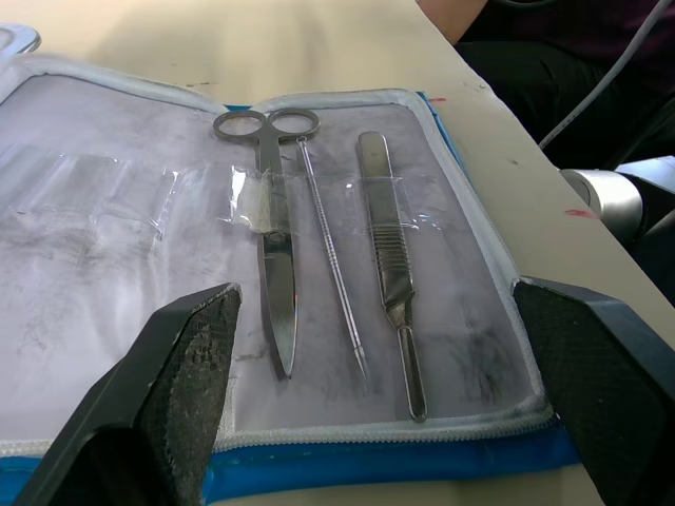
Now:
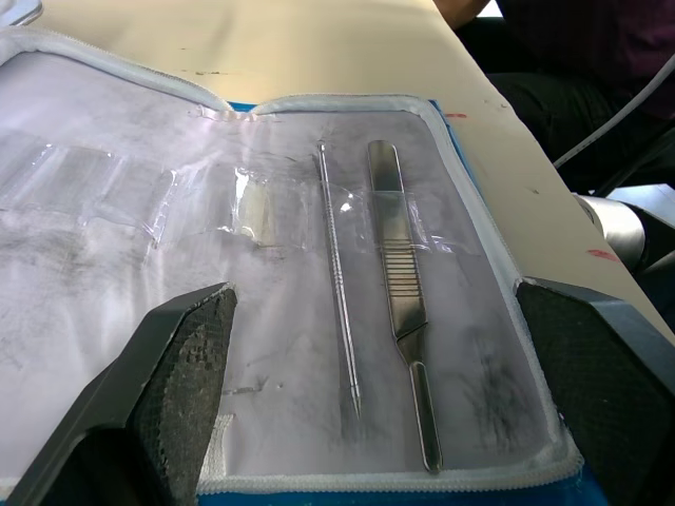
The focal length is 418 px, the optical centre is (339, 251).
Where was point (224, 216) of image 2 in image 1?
[223, 209]
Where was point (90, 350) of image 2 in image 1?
[105, 331]
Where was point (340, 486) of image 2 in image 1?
[335, 436]
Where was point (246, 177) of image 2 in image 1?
[243, 174]
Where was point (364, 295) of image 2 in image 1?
[356, 271]
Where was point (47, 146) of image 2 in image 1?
[59, 156]
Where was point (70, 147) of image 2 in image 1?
[79, 156]
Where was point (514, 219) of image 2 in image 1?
[500, 198]
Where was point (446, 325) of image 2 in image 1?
[433, 293]
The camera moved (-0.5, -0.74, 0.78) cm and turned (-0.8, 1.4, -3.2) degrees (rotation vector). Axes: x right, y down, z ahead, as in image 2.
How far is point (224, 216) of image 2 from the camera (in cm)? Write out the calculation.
Match in image 1: (223, 209)
Lens distortion: small
With the camera's turn undone = (223, 209) rotated by (0.8, -1.4, 3.2) degrees = (214, 196)
Parallax in y = 196 - 216 = -20 px
Pixels from centre = 196 - 251 = -55 px
Depth = (focal length × move down - pixels from centre × move ahead) / parallax = (418 × (-0.74) - (-55) × 0.78) / (-20) = (-309.32 - (-42.9)) / (-20) = -266.42 / (-20) = 13.3 cm
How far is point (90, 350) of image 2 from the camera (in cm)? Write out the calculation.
Match in image 1: (105, 331)
Lens distortion: small
With the camera's turn undone = (105, 331) rotated by (0.8, -1.4, 3.2) degrees = (88, 312)
Parallax in y = 312 - 350 = -38 px
Pixels from centre = 312 - 251 = 61 px
Depth = (focal length × move down - pixels from centre × move ahead) / parallax = (418 × (-0.74) - 61 × 0.78) / (-38) = (-309.32 - 47.58) / (-38) = -356.9 / (-38) = 9.4 cm
